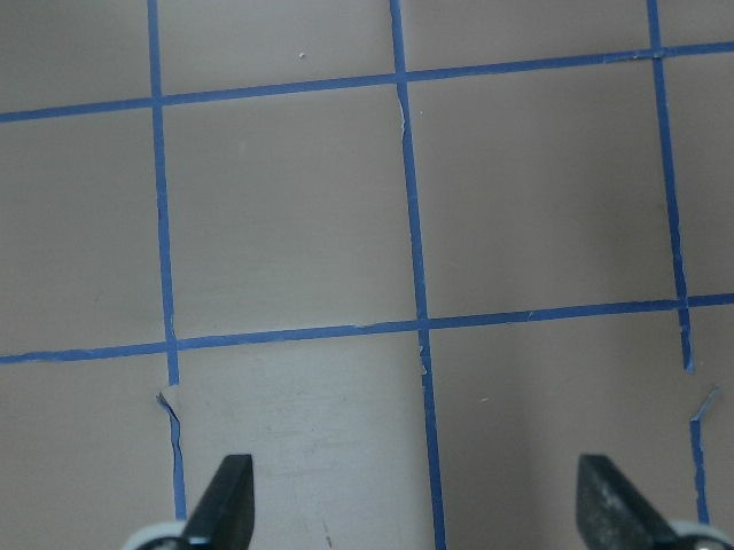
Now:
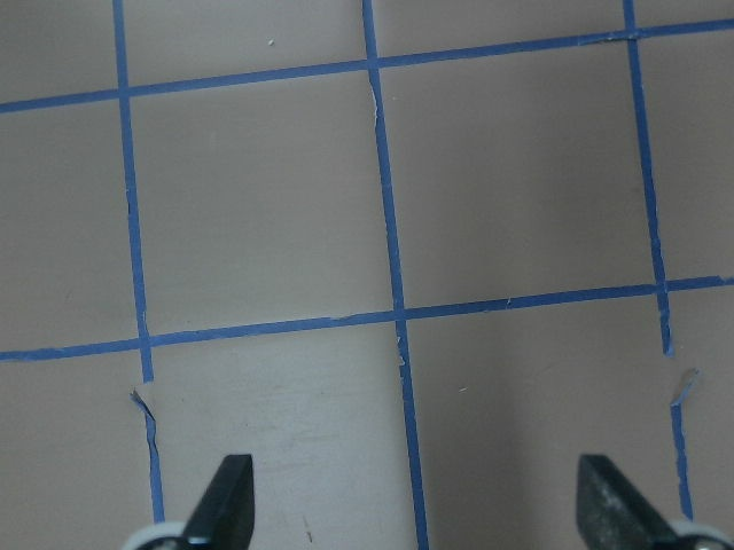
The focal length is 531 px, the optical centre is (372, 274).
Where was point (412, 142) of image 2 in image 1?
[438, 155]
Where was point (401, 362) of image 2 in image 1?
[424, 371]
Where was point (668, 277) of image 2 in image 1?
[689, 293]
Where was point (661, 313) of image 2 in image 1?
[681, 328]
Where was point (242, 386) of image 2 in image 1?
[266, 391]
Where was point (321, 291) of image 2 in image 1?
[346, 300]
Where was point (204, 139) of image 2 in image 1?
[234, 148]
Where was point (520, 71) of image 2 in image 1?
[545, 87]
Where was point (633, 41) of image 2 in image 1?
[658, 60]
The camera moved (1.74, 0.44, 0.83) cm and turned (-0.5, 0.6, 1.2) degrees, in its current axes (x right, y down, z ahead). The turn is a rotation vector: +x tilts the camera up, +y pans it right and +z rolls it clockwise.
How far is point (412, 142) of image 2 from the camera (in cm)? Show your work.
In image 1: (438, 155)
Lens distortion: small
Corrected for the turn = (438, 155) rotated by (0.5, -0.6, -1.2) degrees = (430, 149)
Parallax in x = 430 - 412 = 18 px
Pixels from centre = 430 - 372 = 58 px
Depth = (focal length · move right - pixels from centre · move ahead) / parallax = (531 · 1.74 - 58 · 0.83) / 18 = (923.94 - 48.14) / 18 = 875.8 / 18 = 48.7 cm
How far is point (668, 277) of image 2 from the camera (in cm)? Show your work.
In image 1: (689, 293)
Lens distortion: small
Corrected for the turn = (689, 293) rotated by (0.5, -0.6, -1.2) degrees = (682, 282)
Parallax in x = 682 - 668 = 14 px
Pixels from centre = 682 - 372 = 310 px
Depth = (focal length · move right - pixels from centre · move ahead) / parallax = (531 · 1.74 - 310 · 0.83) / 14 = (923.94 - 257.3) / 14 = 666.64 / 14 = 47.6 cm
